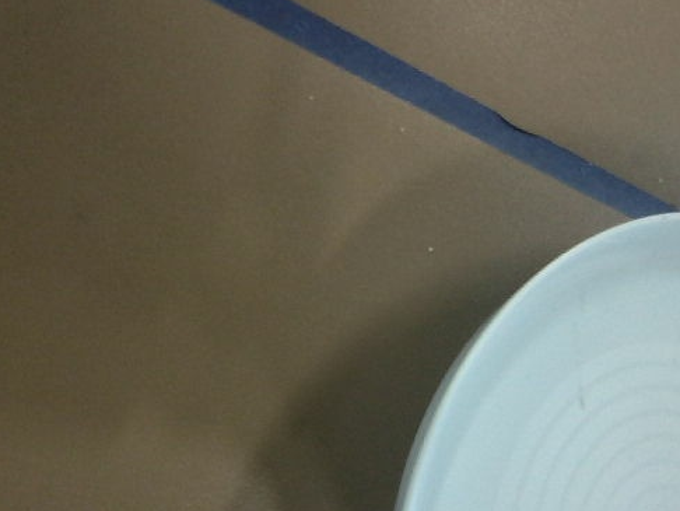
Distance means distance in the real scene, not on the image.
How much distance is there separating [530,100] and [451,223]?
0.04 metres

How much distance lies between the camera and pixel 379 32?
176mm

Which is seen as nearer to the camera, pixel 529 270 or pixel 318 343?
pixel 318 343

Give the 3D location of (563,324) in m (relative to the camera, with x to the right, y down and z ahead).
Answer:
(0.061, 0.019, 0.178)

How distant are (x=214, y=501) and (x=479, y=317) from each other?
0.09 m

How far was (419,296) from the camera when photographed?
7.34 inches

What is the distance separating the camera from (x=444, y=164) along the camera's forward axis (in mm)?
186

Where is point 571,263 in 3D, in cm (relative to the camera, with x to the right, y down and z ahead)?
(6.1, 0.2, 17.2)

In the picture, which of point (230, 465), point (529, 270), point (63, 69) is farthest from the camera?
point (529, 270)

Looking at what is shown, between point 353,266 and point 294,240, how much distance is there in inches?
0.72

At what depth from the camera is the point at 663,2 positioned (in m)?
0.20

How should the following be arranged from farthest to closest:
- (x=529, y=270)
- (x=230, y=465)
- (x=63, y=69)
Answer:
1. (x=529, y=270)
2. (x=230, y=465)
3. (x=63, y=69)

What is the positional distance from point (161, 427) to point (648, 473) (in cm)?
14.4

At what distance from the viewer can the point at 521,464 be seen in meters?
0.18

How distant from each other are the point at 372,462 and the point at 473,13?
131 mm

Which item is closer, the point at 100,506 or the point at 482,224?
the point at 100,506

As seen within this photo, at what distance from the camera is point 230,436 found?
17.2cm

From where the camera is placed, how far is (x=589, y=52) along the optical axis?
0.20 meters

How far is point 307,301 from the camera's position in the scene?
0.18 meters

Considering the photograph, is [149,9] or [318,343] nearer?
[149,9]

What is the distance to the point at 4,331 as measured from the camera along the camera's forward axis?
6.01 inches

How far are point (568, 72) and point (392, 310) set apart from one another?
90 mm

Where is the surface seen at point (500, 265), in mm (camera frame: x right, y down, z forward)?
(48, 3, 194)
